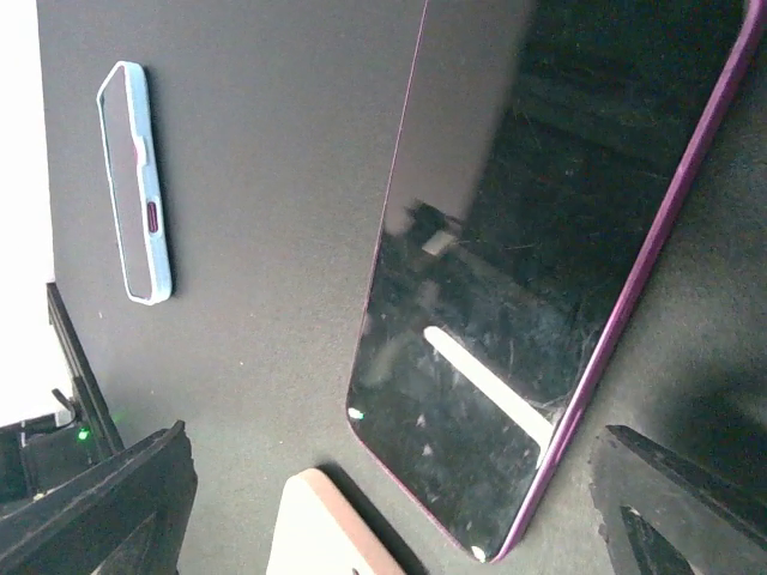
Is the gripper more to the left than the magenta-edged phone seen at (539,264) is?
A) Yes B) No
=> A)
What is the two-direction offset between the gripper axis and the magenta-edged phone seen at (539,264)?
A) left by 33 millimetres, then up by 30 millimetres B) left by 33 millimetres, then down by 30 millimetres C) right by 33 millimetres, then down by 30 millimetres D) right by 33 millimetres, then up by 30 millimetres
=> D)
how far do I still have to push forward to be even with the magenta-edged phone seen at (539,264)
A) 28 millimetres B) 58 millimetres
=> A)
